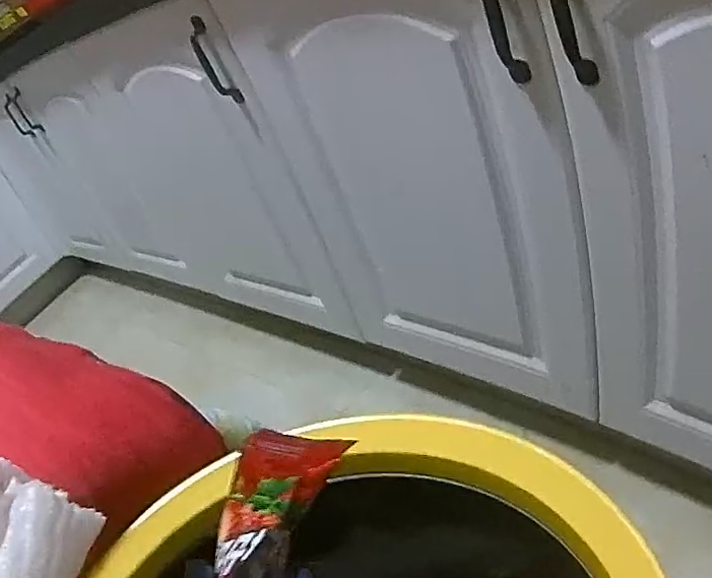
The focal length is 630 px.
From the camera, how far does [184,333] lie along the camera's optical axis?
4.531 ft

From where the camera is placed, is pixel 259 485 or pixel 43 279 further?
pixel 43 279

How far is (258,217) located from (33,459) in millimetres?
716

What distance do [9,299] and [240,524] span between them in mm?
1831

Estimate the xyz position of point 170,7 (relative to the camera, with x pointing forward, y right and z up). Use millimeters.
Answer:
(720, -217, 372)

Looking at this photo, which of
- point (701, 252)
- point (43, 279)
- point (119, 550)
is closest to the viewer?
point (119, 550)

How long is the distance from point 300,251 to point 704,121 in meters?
0.64

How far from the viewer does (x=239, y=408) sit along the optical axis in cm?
112.4

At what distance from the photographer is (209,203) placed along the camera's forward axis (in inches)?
39.93

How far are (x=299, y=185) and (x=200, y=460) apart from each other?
572 millimetres

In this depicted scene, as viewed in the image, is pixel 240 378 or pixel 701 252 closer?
pixel 701 252

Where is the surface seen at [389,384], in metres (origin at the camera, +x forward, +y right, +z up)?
(1.052, 0.057, -0.160)

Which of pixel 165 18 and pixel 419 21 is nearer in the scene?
pixel 419 21

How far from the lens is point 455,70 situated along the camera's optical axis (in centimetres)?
54.8

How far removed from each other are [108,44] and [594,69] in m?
0.71

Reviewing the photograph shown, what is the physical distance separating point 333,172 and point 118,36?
39.7 centimetres

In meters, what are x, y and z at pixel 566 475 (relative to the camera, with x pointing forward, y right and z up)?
(0.229, 0.085, -0.069)

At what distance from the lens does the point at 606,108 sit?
0.47 metres

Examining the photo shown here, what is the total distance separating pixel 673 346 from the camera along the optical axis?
0.57m

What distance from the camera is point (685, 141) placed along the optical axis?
43.9 cm

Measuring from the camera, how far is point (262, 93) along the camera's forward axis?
739 mm

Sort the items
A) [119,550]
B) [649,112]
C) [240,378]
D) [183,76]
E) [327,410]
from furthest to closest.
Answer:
1. [240,378]
2. [327,410]
3. [183,76]
4. [649,112]
5. [119,550]

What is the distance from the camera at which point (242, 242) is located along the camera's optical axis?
104.1cm
